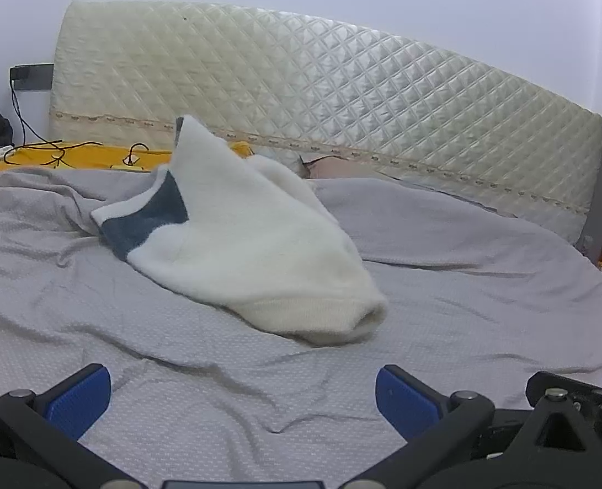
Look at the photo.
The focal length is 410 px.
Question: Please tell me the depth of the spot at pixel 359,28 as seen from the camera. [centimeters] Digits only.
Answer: 114.2

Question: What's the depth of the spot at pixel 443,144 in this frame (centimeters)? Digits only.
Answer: 127.7

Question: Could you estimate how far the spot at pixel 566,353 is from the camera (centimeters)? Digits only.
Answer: 68.7

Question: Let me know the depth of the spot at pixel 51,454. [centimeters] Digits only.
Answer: 6.0

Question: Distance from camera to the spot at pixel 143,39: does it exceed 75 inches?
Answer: No.

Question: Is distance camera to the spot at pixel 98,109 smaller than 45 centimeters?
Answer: No.

